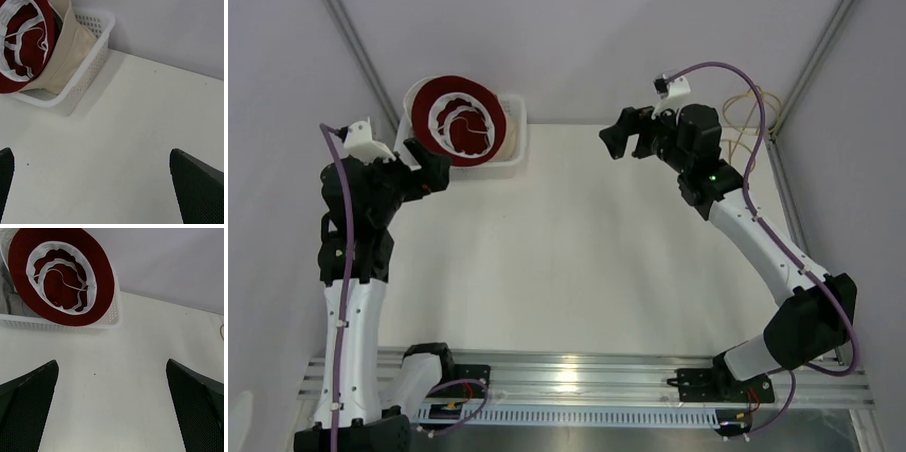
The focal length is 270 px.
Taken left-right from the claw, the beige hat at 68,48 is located 5.2 cm left.
